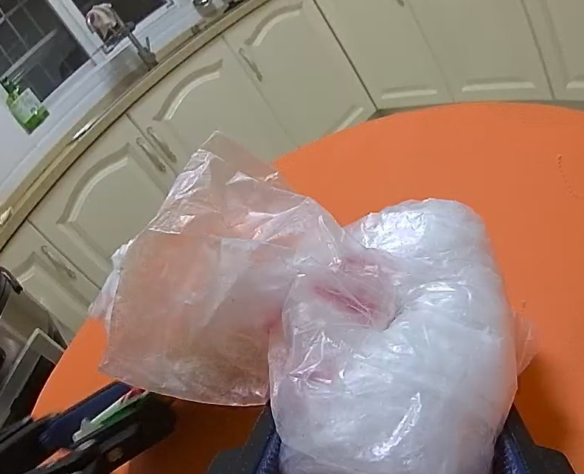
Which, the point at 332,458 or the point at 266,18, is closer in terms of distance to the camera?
the point at 332,458

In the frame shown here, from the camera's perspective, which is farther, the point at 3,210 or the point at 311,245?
the point at 3,210

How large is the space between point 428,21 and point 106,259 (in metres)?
1.313

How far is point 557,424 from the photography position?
11.9cm

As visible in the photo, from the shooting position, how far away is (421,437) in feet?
0.283

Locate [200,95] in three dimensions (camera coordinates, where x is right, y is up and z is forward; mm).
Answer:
(-324, 481, 1481)

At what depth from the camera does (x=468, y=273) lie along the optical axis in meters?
0.109

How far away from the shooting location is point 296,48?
1671 mm

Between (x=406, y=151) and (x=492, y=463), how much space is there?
23.5 cm

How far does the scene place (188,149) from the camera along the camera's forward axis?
4.855 ft

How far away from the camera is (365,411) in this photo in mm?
93

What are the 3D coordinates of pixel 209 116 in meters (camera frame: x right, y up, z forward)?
(-0.291, 0.414, 1.511)

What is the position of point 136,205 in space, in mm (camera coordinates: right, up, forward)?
(-499, 110, 1401)

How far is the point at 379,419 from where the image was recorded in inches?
3.57

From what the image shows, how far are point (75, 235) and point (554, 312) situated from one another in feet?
4.516

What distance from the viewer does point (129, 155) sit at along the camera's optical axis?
4.480 feet

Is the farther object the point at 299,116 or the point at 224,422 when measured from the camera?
the point at 299,116

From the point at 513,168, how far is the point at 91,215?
1322mm

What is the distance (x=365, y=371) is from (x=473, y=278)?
3.7 centimetres

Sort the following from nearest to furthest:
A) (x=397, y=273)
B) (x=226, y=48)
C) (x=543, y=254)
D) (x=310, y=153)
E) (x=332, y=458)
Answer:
(x=332, y=458) → (x=397, y=273) → (x=543, y=254) → (x=310, y=153) → (x=226, y=48)

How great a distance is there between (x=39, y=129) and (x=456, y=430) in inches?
78.65

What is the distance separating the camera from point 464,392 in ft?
0.295

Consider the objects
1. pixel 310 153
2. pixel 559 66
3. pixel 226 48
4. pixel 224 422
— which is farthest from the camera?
pixel 226 48
